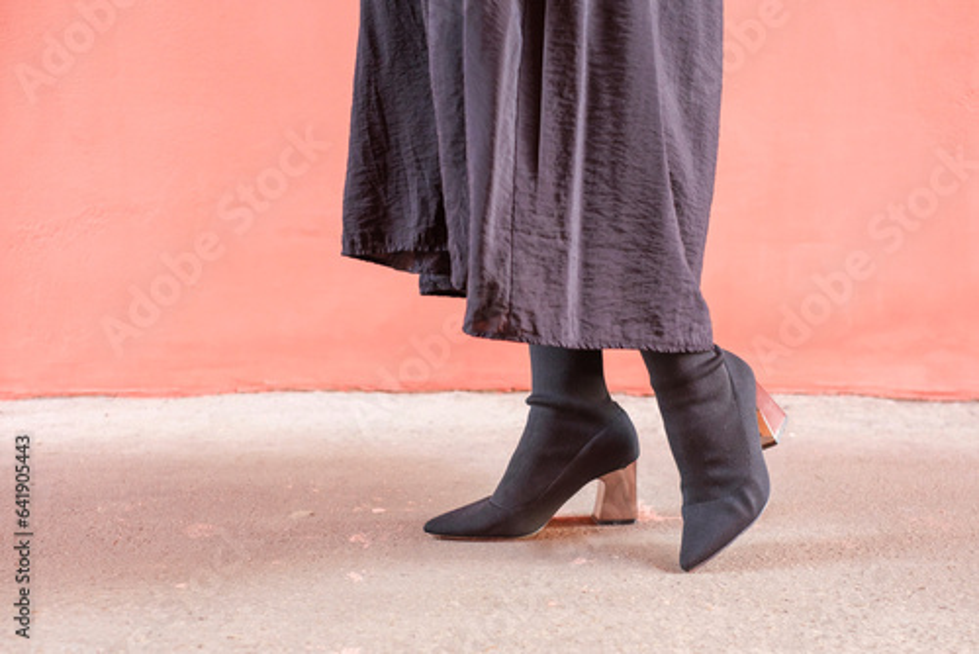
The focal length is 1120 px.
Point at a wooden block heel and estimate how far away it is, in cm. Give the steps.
Pixel: (770, 418)
Edge pixels: (760, 384), (774, 445)
Span in pixels = √((774 − 760)² + (445 − 384)²) = 63 px
Real span ≈ 7.0 cm
Distance = focal length × real span / span in pixels = 1120 × 7.0 / 63 = 124.4 cm
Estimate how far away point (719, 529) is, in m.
1.167
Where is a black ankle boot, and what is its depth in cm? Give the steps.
Pixel: (711, 447)
Edge pixels: (699, 353), (723, 547)
Span in pixels = √((723 − 699)² + (547 − 353)²) = 195 px
Real span ≈ 20.8 cm
Distance = focal length × real span / span in pixels = 1120 × 20.8 / 195 = 119.5 cm
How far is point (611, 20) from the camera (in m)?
1.105
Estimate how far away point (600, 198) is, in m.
1.115
